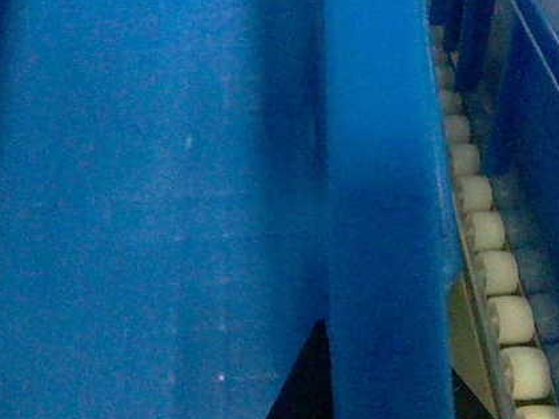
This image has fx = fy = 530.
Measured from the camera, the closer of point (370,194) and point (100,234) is point (370,194).
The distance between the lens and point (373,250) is 69 millimeters.
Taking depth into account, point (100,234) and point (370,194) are 201 millimeters apart.
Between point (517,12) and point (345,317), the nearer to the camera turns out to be point (345,317).
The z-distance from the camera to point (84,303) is 237 millimeters.
